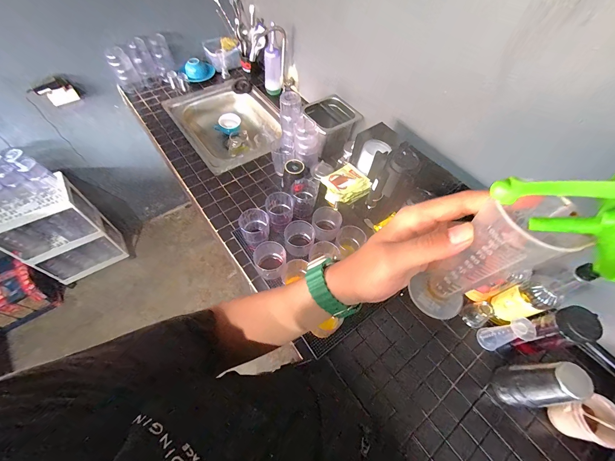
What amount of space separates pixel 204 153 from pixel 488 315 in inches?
41.39

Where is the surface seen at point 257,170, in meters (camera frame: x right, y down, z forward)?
(-0.182, -0.223, 0.993)

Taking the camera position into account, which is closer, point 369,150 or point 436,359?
point 436,359

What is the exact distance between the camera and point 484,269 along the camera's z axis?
0.597 ft

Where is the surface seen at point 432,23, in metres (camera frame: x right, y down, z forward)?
(0.424, -0.700, 0.913)

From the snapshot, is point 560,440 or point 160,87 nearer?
point 560,440

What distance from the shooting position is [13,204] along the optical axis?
1276mm

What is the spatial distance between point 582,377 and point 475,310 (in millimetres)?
224

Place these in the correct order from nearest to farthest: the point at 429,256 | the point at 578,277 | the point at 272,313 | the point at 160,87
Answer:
the point at 429,256
the point at 272,313
the point at 578,277
the point at 160,87

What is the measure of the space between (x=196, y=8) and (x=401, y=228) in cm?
163.6

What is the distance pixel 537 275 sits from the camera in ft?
2.032

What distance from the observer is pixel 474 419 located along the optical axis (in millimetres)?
612

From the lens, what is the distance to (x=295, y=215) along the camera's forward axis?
0.829 metres

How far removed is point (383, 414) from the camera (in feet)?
1.967

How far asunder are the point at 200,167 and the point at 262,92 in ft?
1.819

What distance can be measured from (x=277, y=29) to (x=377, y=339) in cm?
117.2

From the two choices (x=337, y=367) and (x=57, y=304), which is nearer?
(x=337, y=367)

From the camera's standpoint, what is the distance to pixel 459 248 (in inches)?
7.18

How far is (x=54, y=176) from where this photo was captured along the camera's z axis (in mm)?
1308

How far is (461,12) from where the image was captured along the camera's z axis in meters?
0.868

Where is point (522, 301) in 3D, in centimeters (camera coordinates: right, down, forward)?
(50.8, 16.8, 63.7)

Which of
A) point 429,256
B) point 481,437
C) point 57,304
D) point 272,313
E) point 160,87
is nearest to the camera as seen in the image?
point 429,256

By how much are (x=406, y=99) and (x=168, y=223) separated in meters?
1.692
